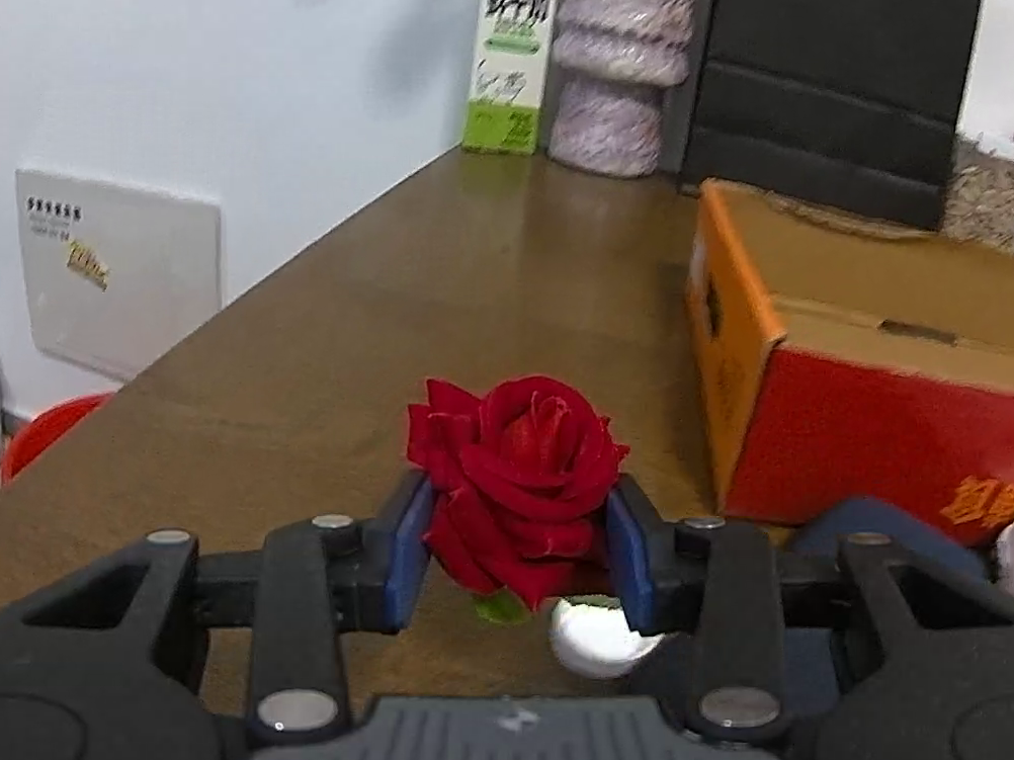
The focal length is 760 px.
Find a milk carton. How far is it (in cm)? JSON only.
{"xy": [513, 41], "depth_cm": 72.0}
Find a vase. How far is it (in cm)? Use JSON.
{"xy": [624, 52], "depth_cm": 67.7}
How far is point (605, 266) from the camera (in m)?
0.499
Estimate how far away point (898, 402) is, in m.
0.239
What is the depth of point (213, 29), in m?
0.888
